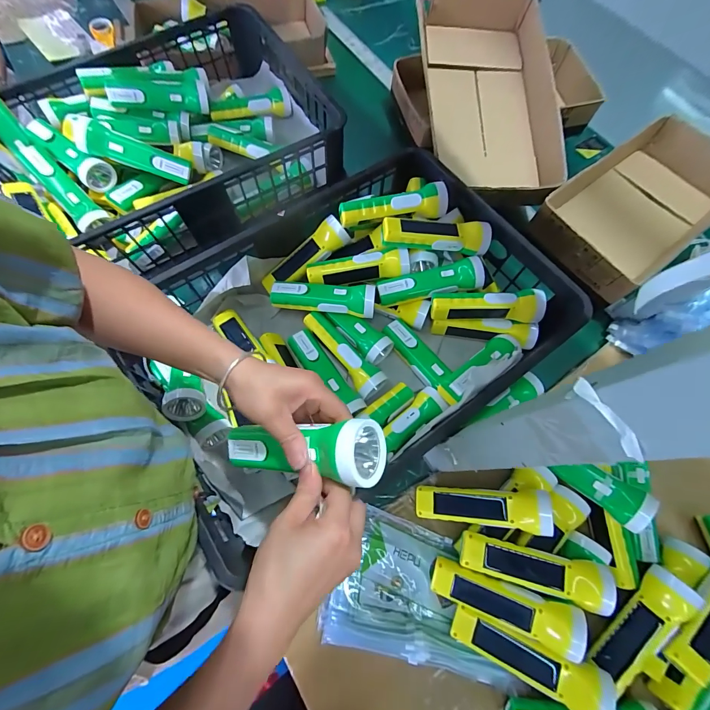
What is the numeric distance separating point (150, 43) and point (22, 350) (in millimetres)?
803

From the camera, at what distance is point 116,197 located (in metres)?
0.596

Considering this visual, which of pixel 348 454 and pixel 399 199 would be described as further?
pixel 399 199

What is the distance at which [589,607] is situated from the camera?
1.300 feet

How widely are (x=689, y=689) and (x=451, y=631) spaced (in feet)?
0.905

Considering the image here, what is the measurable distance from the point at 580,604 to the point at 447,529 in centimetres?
16.3

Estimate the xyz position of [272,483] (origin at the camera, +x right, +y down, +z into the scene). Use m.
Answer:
(-0.117, 0.183, 0.489)

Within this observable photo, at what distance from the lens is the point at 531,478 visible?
0.474m

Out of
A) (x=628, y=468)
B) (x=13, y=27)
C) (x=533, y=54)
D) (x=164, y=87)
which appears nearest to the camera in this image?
(x=628, y=468)

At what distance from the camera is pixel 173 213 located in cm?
57.0

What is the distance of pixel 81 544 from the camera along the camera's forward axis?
0.190 metres

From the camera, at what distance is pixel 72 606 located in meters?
0.176

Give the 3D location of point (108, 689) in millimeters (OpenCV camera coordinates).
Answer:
(-132, 180, 184)

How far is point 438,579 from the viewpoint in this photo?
1.416 ft

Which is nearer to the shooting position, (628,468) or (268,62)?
(628,468)

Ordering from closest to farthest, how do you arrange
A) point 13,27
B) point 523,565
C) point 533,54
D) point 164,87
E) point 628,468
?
1. point 523,565
2. point 628,468
3. point 164,87
4. point 533,54
5. point 13,27

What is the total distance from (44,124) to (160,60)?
9.90 inches

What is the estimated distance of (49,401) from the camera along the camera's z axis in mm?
200

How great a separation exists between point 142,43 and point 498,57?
729 mm

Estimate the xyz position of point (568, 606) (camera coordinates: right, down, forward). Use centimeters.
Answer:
(24.8, 29.2, 39.9)

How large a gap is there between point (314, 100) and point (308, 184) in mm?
143

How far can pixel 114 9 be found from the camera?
3.050 ft

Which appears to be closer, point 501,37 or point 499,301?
point 499,301
